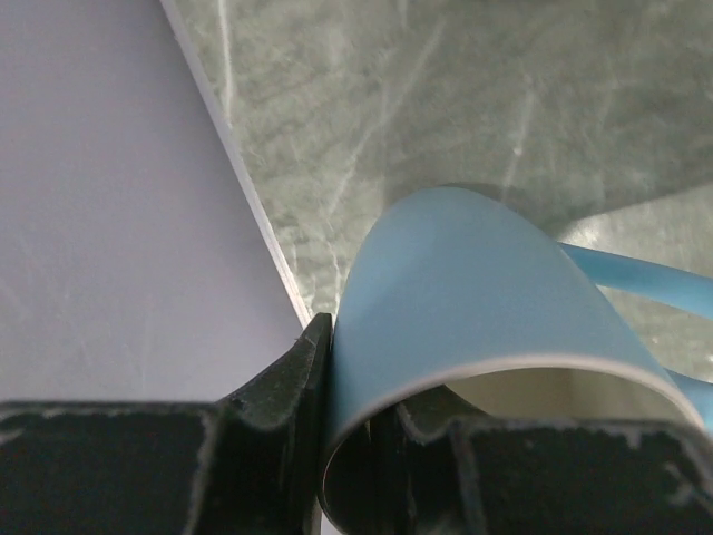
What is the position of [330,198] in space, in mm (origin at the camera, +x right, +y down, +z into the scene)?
(-12, -33, 205)

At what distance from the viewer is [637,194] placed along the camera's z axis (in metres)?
0.15

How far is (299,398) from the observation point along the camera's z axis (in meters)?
0.07

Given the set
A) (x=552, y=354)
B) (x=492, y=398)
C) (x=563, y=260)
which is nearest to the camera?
(x=552, y=354)

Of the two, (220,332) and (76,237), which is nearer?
(76,237)

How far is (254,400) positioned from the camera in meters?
0.07

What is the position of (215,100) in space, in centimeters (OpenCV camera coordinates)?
(-6.5, -7.9, 20.1)

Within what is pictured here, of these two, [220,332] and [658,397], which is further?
[220,332]

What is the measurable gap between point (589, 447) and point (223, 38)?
20.1cm

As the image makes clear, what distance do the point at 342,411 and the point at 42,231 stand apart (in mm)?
148

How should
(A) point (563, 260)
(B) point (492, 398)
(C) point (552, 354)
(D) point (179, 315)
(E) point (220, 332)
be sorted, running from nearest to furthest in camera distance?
(C) point (552, 354) → (A) point (563, 260) → (B) point (492, 398) → (D) point (179, 315) → (E) point (220, 332)

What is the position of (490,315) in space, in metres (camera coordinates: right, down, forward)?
(0.027, 0.009, 0.086)

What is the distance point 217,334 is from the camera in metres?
0.24

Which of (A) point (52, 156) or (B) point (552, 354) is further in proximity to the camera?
(A) point (52, 156)

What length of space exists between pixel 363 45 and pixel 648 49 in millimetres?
94

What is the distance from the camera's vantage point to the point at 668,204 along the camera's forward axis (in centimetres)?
15.3

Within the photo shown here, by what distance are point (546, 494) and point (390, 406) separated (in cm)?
4.8

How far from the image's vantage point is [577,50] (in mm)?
140

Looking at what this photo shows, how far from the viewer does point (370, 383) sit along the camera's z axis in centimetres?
8.5

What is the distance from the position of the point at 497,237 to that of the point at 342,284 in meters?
0.13

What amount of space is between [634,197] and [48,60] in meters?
0.23

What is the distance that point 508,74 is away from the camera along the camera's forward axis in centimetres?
15.1

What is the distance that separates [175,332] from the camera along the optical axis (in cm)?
21.6
